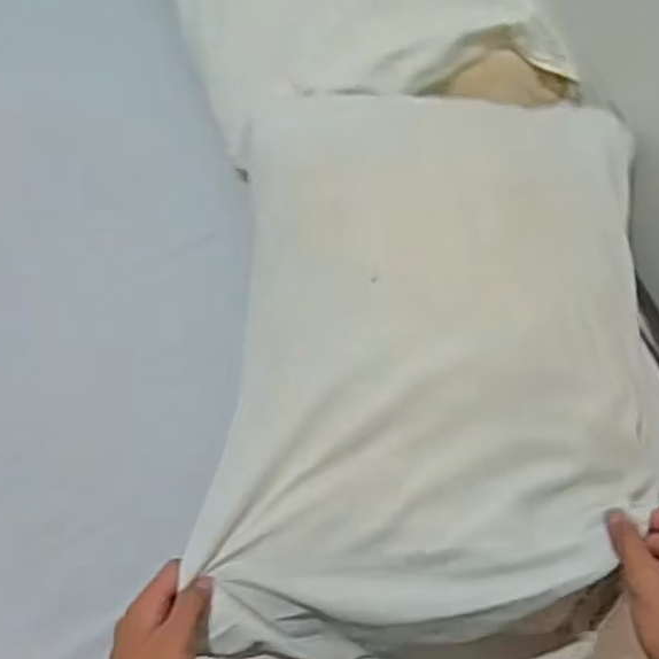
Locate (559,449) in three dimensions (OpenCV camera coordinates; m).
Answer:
(0.184, 0.095, 0.626)

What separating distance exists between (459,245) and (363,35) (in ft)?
1.106

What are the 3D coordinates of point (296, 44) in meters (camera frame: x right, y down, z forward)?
(-0.034, -0.316, 0.906)

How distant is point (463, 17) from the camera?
88.4cm

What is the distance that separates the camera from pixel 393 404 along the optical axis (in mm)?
649

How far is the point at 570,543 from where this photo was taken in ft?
1.939

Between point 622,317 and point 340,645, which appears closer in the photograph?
point 340,645

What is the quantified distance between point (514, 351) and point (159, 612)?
0.341 metres

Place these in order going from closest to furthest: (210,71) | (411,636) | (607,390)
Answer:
(411,636), (607,390), (210,71)

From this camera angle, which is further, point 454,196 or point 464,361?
point 454,196

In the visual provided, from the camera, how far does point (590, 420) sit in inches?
25.68

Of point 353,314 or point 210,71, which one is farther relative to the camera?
point 210,71

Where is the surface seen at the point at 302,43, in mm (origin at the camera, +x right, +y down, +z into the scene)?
(-28, -317, 906)

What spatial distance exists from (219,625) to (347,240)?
335 millimetres

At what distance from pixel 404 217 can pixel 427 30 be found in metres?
0.291

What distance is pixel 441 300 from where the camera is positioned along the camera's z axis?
2.208 ft

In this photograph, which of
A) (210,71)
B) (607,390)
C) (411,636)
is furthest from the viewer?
(210,71)

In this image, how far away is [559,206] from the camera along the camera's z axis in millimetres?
739

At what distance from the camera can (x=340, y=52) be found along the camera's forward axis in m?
0.903

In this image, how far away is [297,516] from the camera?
621mm

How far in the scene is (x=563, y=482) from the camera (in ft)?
2.005

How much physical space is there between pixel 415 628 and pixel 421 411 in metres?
0.168

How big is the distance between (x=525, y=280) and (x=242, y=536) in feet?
1.036
